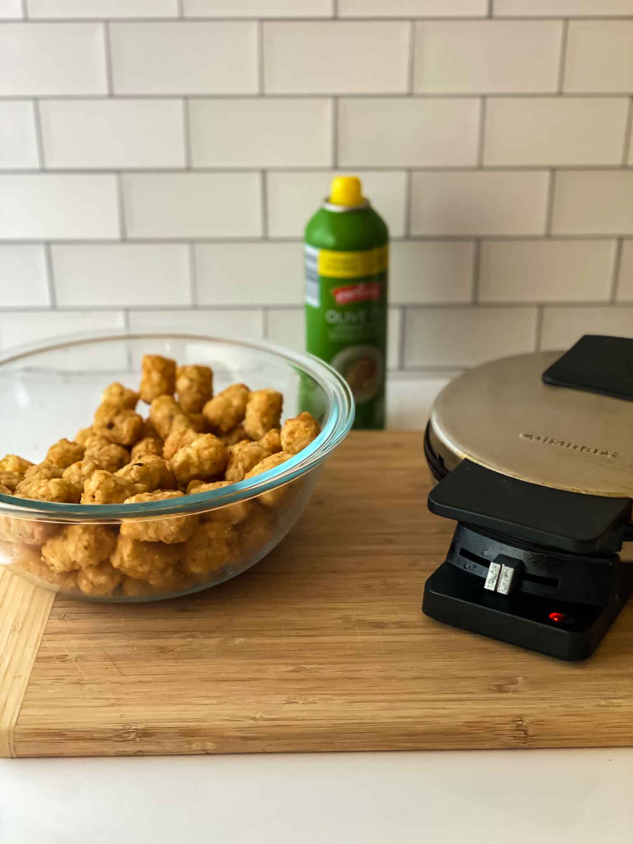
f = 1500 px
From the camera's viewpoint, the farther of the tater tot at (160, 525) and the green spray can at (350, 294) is the green spray can.
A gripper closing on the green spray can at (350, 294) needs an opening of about 5.2 centimeters.
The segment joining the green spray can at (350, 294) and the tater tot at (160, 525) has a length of 27.5 centimeters.
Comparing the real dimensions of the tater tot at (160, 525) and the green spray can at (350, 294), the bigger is the green spray can.
